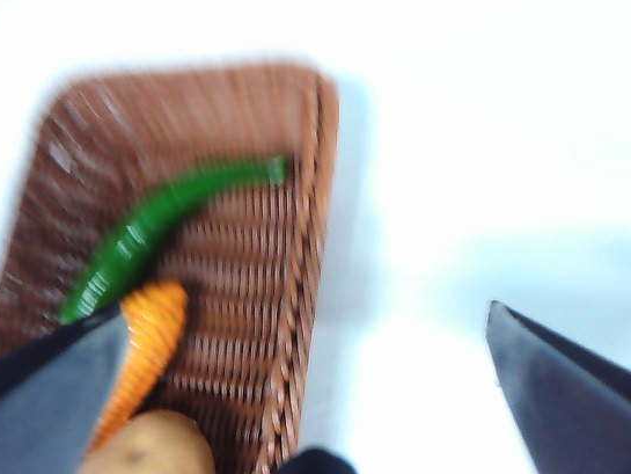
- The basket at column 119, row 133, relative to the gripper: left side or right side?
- For the basket at column 119, row 133, it's left.
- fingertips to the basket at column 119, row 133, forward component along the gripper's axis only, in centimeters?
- Estimated 22.0 centimeters.
